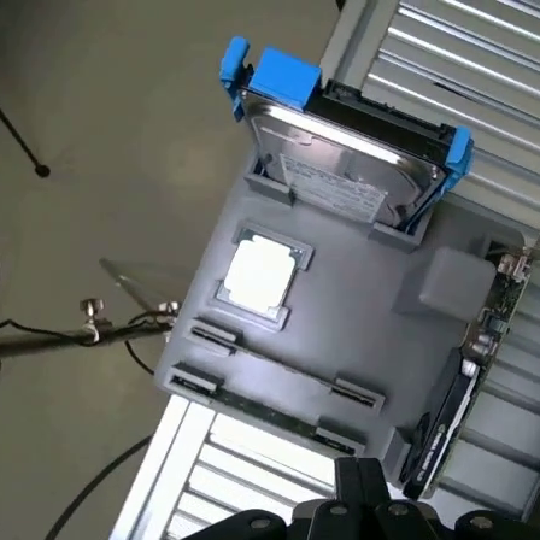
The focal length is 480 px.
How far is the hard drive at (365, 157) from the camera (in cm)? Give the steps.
Actual span ~ 10.8 cm
Edges: (234, 102), (444, 190)
Apparent span = sqrt((444 - 234)**2 + (190 - 102)**2) = 228 px
Depth = focal length * actual span / apparent span = 480 * 10.8 / 228 = 22.7 cm
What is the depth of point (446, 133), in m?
0.205
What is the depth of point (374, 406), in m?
0.326
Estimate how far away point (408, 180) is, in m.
0.219
